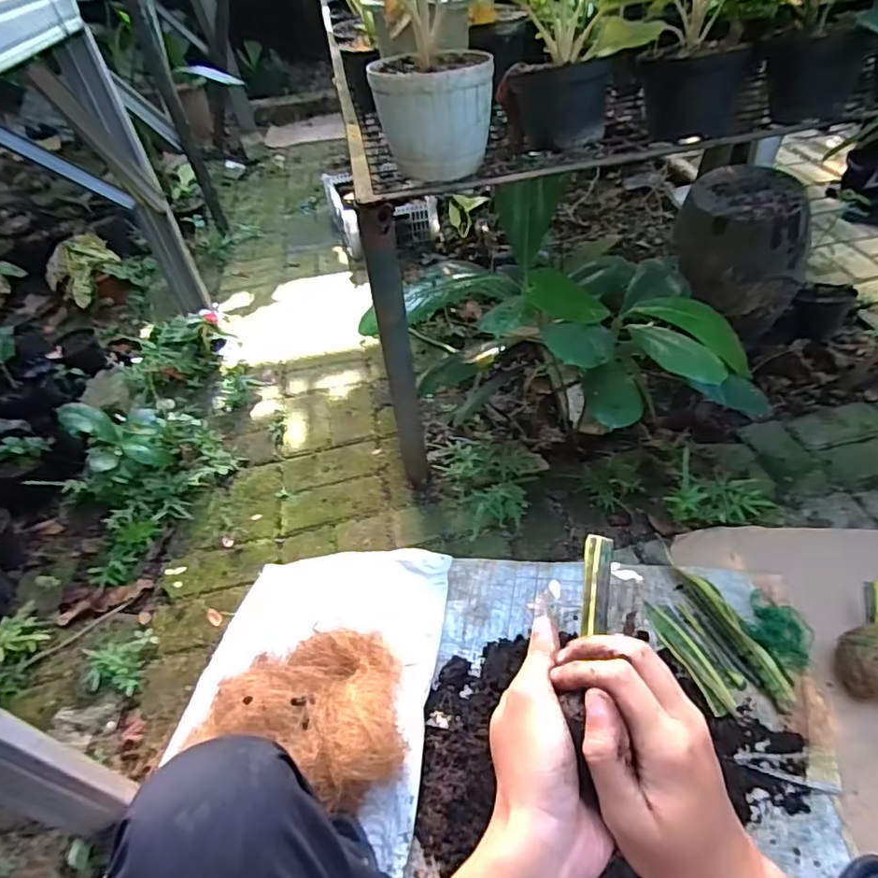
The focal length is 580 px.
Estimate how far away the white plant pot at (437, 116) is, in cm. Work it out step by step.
Edges: (443, 51), (443, 182)
Actual span ≈ 17.2 cm
Apparent span = 182 - 51 = 131 px
Distance from the camera = focal length * actual span / apparent span = 580 * 17.2 / 131 = 76.2 cm
